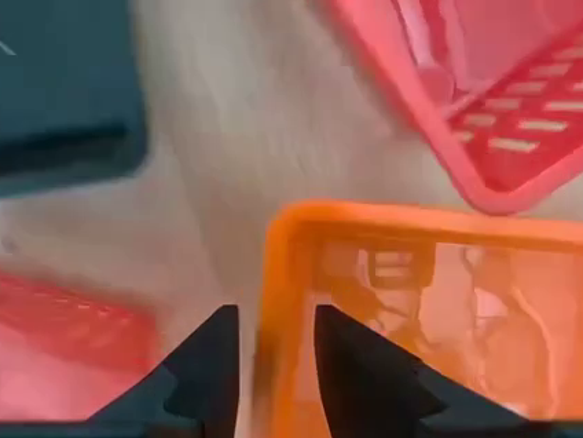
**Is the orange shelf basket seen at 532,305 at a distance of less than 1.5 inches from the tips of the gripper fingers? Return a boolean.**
False

